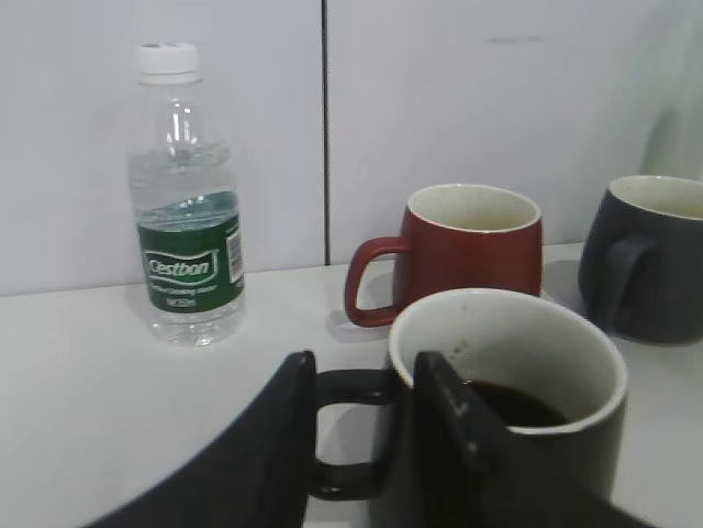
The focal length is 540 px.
Based on the photo, the length of the bottle @ column 181, row 178 is estimated at 7 in.
The width of the bottle @ column 181, row 178 is 2 in.
The 3D distance between the handle @ column 375, row 248 and the cup @ column 467, row 235 comes to 2 in.
The camera is separated from the cup @ column 467, row 235 by 11 in.
